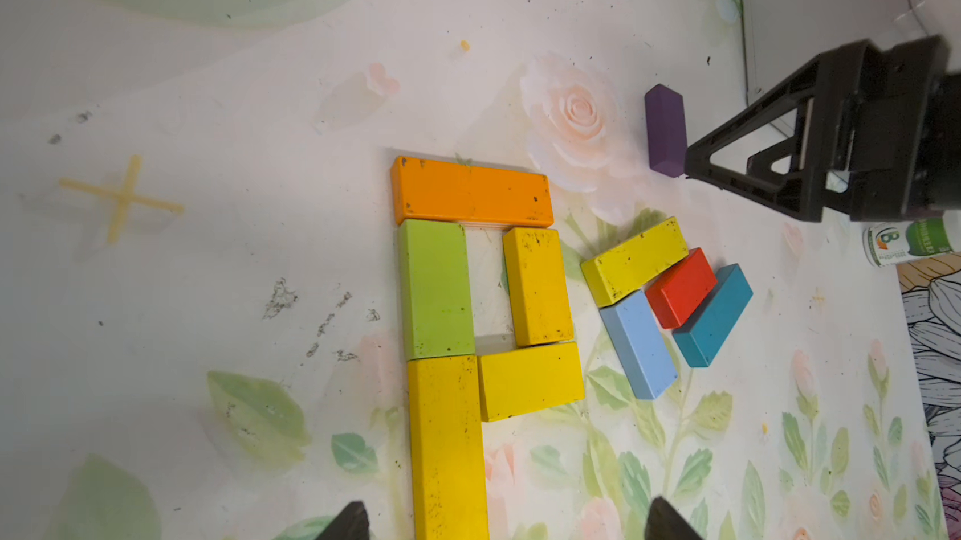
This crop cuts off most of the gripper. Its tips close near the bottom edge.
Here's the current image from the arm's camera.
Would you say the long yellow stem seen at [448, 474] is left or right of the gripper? left
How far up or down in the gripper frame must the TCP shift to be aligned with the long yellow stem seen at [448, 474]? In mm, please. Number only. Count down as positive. 47
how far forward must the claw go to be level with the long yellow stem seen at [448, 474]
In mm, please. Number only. 55
